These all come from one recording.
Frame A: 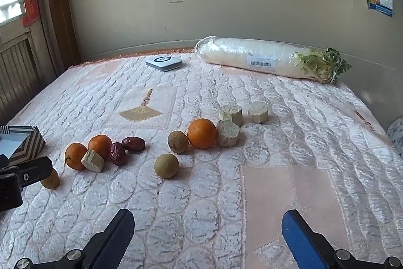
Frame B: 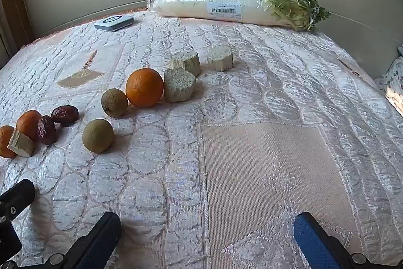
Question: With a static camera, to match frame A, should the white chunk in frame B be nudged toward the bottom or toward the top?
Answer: toward the bottom

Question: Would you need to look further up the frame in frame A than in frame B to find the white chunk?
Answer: no

